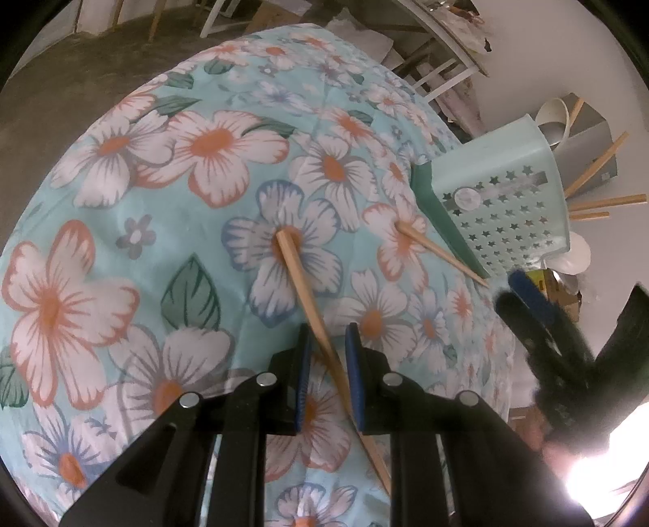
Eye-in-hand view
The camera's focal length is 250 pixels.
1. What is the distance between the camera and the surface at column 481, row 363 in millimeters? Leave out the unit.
229
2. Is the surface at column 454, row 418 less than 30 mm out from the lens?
No
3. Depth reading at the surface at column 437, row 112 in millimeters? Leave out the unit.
1420
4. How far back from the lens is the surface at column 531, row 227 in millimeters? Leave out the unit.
176
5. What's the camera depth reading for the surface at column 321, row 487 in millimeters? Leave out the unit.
94
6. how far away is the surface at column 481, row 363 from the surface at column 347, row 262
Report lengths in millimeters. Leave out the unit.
218
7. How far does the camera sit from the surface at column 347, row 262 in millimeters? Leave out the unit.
138
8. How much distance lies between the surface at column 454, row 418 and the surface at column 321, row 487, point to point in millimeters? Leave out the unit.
86
